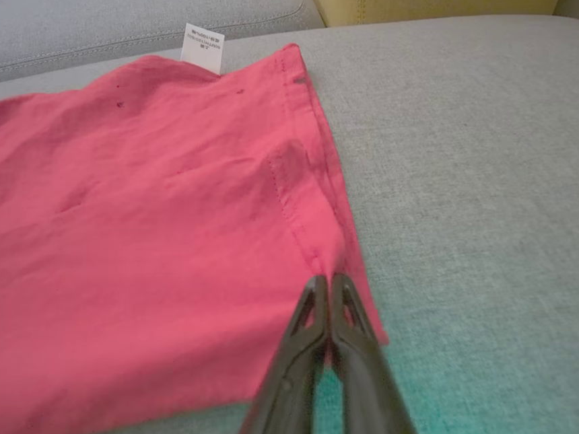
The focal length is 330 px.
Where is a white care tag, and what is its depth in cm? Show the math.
Pixel: (202, 48)
Endpoints: (197, 65), (209, 30)
Span in the image = √((209 − 197)² + (65 − 30)²) = 37 px
Physical span ≈ 2.6 cm
Depth = focal length × physical span / span in the image = 330 × 2.6 / 37 = 23.2 cm
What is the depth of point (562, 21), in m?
0.31
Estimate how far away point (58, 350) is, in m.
0.11
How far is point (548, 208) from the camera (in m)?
0.15
